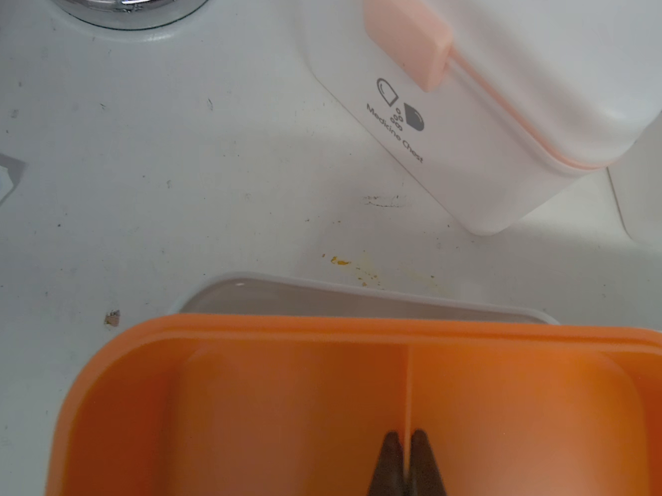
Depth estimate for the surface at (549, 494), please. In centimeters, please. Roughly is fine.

9 centimeters.

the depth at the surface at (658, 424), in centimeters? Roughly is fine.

9 centimeters.

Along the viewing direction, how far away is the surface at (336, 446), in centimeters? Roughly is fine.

11 centimeters.

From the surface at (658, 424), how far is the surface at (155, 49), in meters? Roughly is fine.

0.39 meters.

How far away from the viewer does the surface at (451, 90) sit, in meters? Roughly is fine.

0.16 meters.

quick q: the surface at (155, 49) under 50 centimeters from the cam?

Yes.

